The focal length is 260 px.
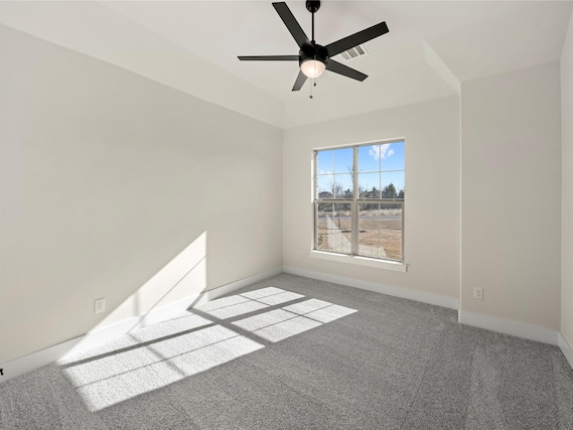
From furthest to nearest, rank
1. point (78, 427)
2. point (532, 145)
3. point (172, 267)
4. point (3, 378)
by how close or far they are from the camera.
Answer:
point (172, 267)
point (532, 145)
point (3, 378)
point (78, 427)

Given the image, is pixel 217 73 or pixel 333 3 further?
pixel 217 73

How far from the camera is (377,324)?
2.83 metres

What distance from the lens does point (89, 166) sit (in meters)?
2.40

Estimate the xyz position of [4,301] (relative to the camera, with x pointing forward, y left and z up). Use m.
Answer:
(1.99, 2.10, -0.65)

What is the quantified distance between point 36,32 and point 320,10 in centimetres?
229

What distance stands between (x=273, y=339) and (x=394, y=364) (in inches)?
43.0

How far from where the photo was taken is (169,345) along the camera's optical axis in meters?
2.45

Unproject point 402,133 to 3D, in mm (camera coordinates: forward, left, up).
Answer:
(3535, -1592, 1118)

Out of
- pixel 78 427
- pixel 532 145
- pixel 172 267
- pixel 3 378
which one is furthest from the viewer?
pixel 172 267

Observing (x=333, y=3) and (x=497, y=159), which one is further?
(x=497, y=159)

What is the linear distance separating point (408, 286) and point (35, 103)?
4360 mm

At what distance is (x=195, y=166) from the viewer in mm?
3328

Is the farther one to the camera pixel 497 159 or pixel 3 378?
pixel 497 159

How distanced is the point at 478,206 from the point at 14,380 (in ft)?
14.3

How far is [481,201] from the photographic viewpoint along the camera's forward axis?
2696 millimetres

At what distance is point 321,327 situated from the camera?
2.77 m

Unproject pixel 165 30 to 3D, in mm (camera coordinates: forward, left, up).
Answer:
(2687, 1229, 1880)

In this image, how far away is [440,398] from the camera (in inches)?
68.5

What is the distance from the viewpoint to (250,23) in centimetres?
252

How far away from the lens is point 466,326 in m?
2.74

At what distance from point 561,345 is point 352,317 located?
1.84 meters

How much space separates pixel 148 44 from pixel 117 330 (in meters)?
2.91
